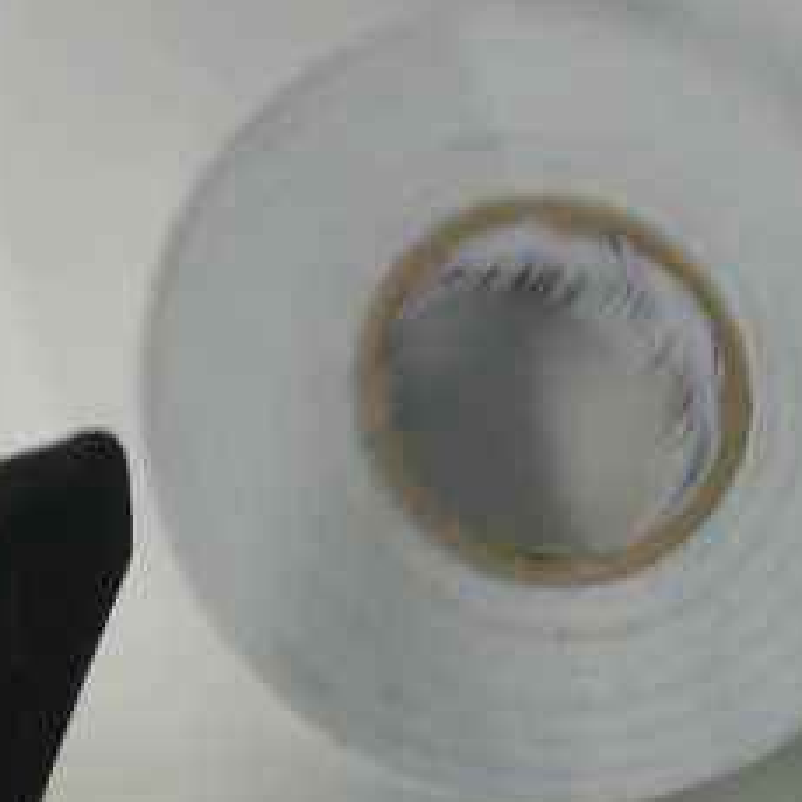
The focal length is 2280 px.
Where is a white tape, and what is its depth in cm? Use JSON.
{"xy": [274, 379], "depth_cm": 20.6}
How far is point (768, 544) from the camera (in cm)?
21.3
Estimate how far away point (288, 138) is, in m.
0.21
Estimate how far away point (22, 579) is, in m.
0.13
